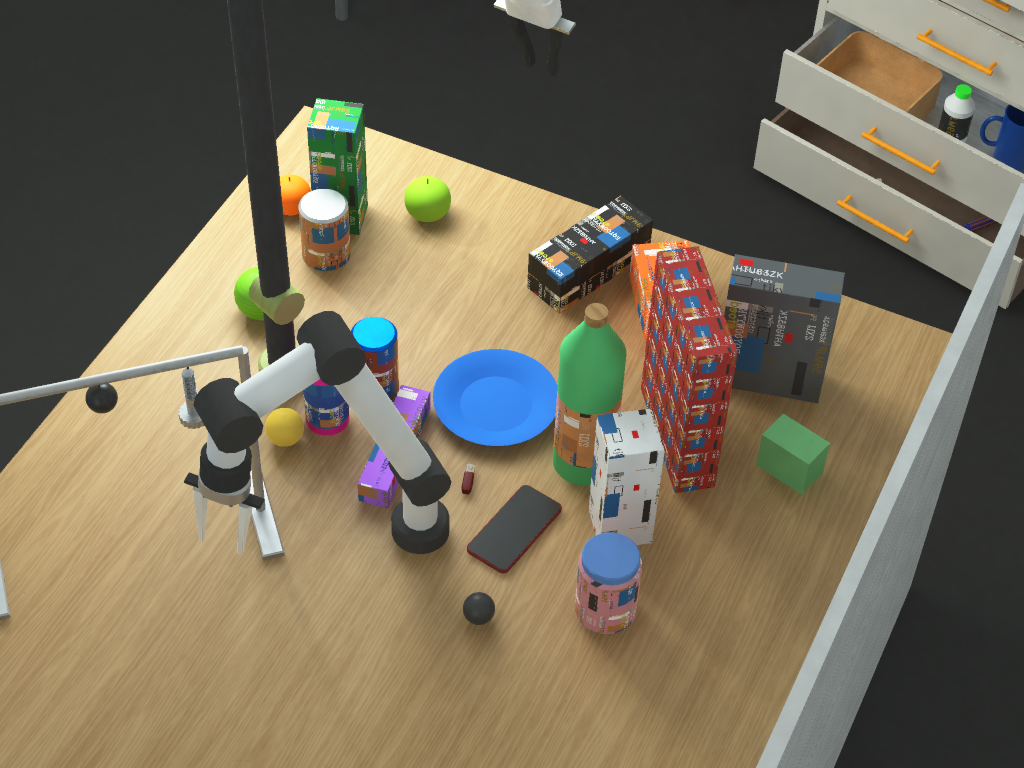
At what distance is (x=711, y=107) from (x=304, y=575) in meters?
1.94

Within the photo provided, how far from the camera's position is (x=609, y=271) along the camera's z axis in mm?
3024

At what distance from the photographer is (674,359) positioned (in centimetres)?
267.1

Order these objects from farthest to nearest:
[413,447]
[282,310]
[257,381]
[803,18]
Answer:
[803,18] → [282,310] → [413,447] → [257,381]

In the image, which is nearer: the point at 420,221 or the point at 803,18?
the point at 420,221

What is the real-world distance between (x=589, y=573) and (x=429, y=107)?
75.43 inches

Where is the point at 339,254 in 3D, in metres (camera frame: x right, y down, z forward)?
(-0.261, -0.196, 3.017)

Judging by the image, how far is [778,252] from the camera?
4.00 metres

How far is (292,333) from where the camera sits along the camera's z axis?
2.82 metres

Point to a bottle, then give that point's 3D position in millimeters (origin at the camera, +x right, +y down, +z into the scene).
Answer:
[586, 391], at (98, 10, 2632)

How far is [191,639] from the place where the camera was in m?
2.60

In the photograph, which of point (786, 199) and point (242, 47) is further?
point (786, 199)

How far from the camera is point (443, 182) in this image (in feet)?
10.14

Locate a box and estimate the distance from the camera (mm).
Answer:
[587,254], 2972 mm

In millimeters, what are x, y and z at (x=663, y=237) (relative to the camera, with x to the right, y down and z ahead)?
(236, -228, 3105)

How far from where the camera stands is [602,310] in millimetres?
2578

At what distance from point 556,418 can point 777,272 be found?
14.53 inches

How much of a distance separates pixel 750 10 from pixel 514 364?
72.90 inches

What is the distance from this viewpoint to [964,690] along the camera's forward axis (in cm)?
334.1
